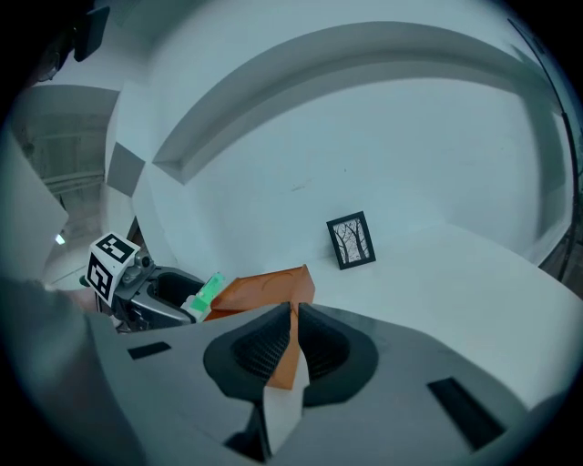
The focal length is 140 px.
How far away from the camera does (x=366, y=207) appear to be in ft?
1.47

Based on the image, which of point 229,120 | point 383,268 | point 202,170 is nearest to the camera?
point 383,268

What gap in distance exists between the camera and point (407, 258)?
1.044 feet

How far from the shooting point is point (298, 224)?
0.54 m

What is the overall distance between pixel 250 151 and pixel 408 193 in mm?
638

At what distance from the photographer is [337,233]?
391 millimetres

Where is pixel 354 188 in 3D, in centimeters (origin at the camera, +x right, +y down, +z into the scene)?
(21.7, -15.3, 44.6)

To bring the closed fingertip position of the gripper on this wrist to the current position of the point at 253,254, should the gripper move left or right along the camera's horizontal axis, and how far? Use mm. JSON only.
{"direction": "left", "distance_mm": 182}

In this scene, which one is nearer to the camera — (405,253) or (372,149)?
(405,253)

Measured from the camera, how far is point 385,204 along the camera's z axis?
42.7cm

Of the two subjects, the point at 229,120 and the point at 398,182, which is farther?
the point at 229,120

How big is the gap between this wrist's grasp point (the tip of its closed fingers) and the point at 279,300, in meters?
0.18

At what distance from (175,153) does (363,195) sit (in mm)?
970

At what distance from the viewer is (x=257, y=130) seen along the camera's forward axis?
490 mm

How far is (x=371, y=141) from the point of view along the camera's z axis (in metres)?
0.39

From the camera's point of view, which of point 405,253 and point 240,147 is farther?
point 240,147

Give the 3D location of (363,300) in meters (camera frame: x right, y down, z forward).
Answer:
(0.156, 0.151, 0.265)

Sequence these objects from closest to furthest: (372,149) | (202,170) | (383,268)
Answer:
(383,268), (372,149), (202,170)

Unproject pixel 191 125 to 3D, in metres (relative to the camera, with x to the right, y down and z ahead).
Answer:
(-0.477, -0.507, 0.461)

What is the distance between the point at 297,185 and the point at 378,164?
301mm

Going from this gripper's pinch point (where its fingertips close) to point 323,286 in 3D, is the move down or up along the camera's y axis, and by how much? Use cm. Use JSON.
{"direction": "down", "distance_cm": 10.2}

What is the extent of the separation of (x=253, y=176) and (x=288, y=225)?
0.26 meters

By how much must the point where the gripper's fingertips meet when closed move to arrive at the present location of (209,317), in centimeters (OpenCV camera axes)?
(-20.9, 16.6, 18.3)

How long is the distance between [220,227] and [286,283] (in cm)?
51.8

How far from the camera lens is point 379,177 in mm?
412

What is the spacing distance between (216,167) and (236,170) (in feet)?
0.43

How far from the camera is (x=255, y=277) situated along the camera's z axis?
0.40 meters
